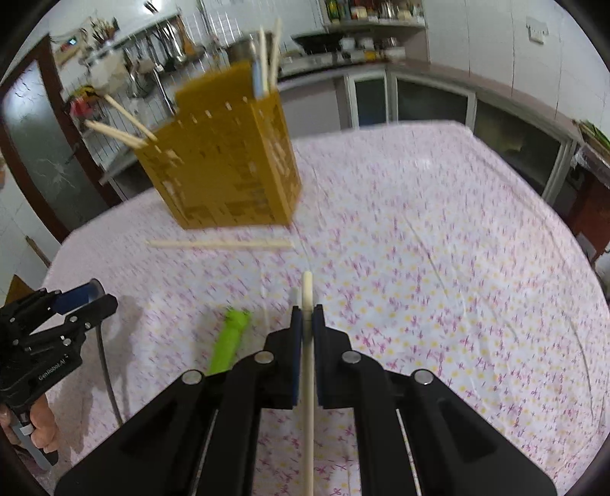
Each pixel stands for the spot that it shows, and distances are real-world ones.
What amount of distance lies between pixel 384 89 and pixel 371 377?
1476 millimetres

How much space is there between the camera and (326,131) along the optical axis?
1.166 meters

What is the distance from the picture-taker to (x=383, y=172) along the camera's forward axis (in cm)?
26.8

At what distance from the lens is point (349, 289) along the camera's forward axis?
0.595 feet

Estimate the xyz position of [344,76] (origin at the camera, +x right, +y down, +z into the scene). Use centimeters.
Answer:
(19.2, -86.9, 92.7)

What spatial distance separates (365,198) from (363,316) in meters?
0.134

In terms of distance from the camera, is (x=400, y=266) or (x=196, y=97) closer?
(x=400, y=266)

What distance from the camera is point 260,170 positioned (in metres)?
0.197

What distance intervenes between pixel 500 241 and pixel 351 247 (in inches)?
6.11

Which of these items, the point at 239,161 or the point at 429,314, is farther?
the point at 239,161

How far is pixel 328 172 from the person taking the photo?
0.288 metres

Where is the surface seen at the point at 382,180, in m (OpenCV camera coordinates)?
(0.091, -0.083, 0.259)

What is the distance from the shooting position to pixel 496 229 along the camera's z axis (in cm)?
18.1

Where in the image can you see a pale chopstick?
(307, 343)

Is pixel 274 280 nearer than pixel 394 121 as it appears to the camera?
Yes

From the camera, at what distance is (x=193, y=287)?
0.214 m

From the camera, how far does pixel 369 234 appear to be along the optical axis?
212mm

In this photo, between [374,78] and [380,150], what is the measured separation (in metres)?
1.101
